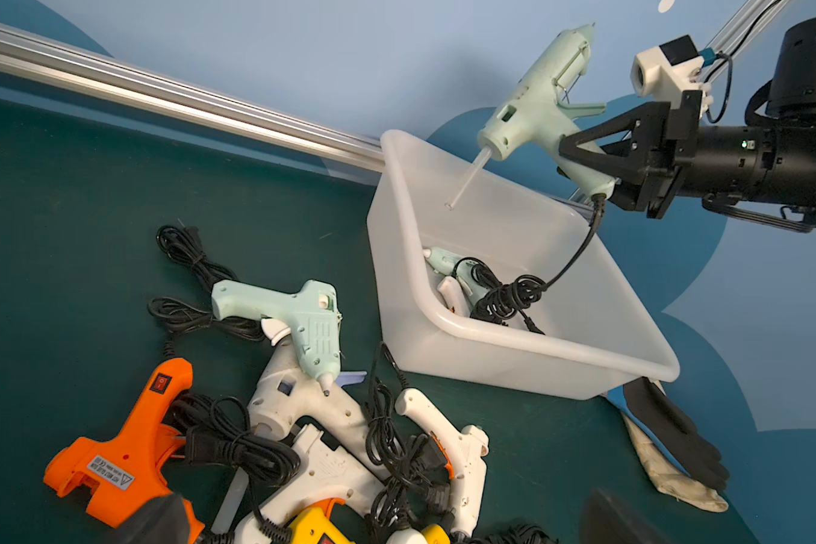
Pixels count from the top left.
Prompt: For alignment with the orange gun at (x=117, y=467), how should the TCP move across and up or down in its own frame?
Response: left by 17.0cm, down by 13.3cm

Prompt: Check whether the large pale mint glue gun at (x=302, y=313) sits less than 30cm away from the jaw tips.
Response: yes

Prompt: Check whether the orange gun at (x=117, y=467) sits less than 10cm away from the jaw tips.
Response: no

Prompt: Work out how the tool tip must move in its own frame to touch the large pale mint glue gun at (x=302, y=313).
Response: left by 7.4cm, down by 10.5cm, forward by 22.4cm

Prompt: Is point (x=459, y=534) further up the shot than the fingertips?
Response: no

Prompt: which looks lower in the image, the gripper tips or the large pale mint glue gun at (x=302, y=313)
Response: the gripper tips

